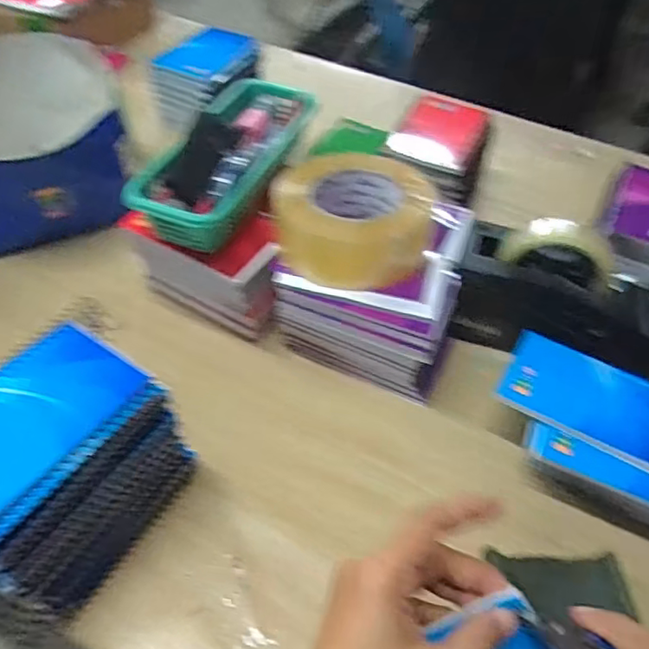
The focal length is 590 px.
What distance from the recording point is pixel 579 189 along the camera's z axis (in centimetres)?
86.5

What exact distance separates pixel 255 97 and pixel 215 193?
17.7 cm

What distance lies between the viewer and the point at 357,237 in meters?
0.48

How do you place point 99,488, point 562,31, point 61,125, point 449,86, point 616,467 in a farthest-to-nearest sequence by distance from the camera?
point 449,86 > point 562,31 > point 61,125 > point 616,467 > point 99,488

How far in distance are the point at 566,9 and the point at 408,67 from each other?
650mm

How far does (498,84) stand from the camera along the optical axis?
2426mm

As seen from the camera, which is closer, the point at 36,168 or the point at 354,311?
the point at 354,311

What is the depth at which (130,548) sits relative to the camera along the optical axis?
427mm

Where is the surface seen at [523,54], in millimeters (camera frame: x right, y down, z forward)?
(783, -1062, 2302)

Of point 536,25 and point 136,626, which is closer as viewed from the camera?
point 136,626

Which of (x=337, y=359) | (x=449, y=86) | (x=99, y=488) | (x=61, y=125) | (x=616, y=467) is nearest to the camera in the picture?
(x=99, y=488)

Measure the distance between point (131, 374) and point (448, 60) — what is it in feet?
8.06

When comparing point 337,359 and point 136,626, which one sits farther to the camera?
point 337,359

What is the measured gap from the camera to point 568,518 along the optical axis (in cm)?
46.2

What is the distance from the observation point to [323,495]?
47.8 cm

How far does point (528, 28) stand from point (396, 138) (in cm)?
197.5

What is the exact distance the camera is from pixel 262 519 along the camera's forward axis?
18.00 inches

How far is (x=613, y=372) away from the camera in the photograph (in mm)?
477

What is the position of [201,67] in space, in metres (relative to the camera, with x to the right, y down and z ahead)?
(-0.165, -0.344, 0.783)

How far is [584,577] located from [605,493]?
0.06 metres

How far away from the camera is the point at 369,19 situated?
2462 millimetres

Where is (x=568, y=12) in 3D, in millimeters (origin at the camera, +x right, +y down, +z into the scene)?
(903, -1152, 2165)

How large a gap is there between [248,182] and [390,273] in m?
0.14
